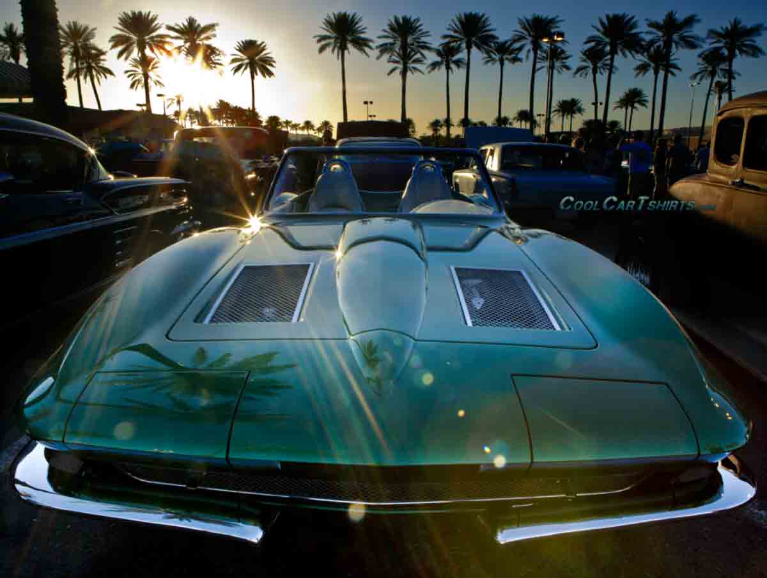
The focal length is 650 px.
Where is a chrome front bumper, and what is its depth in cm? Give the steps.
Location: (254, 529)
Edges: (18, 491), (743, 502)
Size in pixels = √((743 − 18)² + (502 − 491)²) = 725 px
Real size ≈ 175.5 cm
Distance = focal length × real size ÷ size in pixels = 650 × 175.5 ÷ 725 = 157.3 cm
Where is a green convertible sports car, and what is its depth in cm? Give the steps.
Location: (379, 368)
Edges: (46, 368), (722, 385)
Size in pixels = √((722 − 46)² + (385 − 368)²) = 676 px
Real size ≈ 169.1 cm
Distance = focal length × real size ÷ size in pixels = 650 × 169.1 ÷ 676 = 162.6 cm
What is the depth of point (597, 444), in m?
1.472
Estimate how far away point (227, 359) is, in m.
1.636
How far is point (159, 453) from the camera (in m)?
1.476
